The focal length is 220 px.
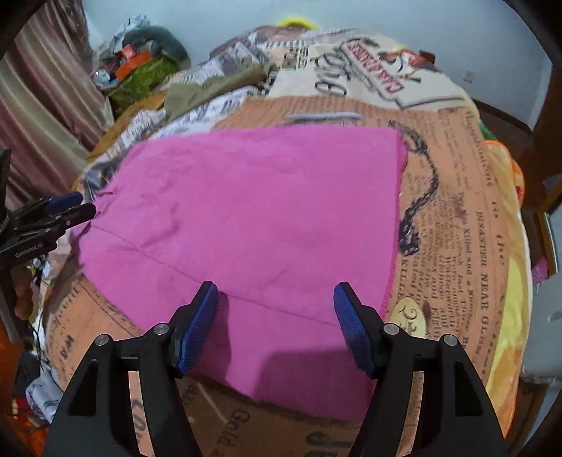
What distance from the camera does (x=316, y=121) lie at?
0.900 ft

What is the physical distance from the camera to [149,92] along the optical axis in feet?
3.653

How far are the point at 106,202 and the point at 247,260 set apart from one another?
0.626 feet

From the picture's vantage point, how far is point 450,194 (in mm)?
178

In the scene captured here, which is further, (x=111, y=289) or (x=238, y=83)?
(x=238, y=83)

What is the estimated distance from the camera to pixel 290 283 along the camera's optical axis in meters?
0.128

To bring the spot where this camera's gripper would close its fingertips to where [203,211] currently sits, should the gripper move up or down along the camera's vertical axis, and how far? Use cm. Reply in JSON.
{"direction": "up", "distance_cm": 5.4}

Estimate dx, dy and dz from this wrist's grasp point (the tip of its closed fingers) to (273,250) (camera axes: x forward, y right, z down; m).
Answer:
(0.015, -0.002, -0.025)

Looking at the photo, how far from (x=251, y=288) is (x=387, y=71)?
0.475 meters

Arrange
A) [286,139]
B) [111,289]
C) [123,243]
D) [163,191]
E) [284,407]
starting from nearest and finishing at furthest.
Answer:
[284,407] < [111,289] < [123,243] < [163,191] < [286,139]

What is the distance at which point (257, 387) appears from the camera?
0.091 meters

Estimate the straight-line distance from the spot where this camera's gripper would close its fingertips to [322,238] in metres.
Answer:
0.049

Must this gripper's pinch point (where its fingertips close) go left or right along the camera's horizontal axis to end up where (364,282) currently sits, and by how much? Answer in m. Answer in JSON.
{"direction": "right", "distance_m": 0.055}

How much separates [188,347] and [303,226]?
0.110 meters

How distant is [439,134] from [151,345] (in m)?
0.369

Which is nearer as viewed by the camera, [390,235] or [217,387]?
[217,387]

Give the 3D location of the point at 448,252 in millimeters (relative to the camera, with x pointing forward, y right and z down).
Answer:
(150, 157, 17)

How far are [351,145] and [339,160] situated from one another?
0.088ft

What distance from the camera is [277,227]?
6.11 inches

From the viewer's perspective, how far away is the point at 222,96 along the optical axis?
0.347 meters

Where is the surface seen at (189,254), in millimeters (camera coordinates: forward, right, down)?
(143, -60, 15)

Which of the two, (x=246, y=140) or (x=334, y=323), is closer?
(x=334, y=323)

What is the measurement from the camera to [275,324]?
111 mm

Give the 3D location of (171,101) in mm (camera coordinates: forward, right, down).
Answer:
(455, -276, -354)

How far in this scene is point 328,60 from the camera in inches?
15.32

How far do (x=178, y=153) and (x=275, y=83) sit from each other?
259 millimetres

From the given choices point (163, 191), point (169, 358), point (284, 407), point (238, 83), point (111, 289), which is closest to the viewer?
point (169, 358)
